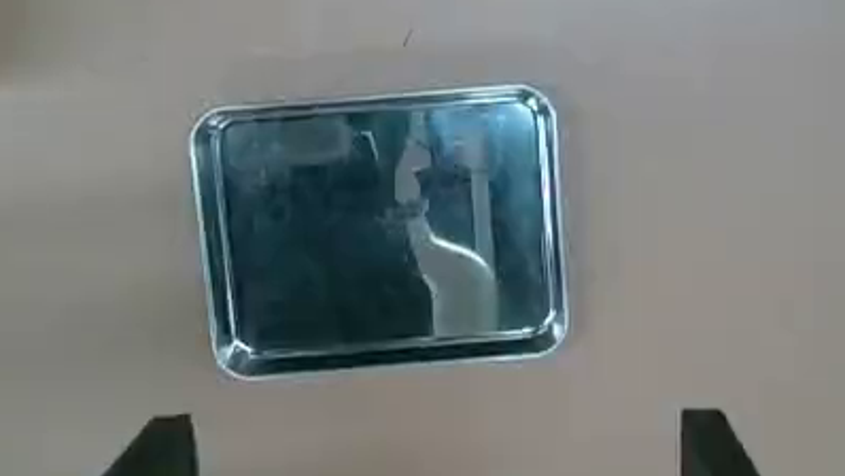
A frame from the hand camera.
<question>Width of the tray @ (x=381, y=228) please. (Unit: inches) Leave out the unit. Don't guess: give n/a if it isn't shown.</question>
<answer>10.6</answer>
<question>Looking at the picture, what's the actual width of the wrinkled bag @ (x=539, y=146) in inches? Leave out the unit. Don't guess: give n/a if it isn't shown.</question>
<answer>n/a</answer>
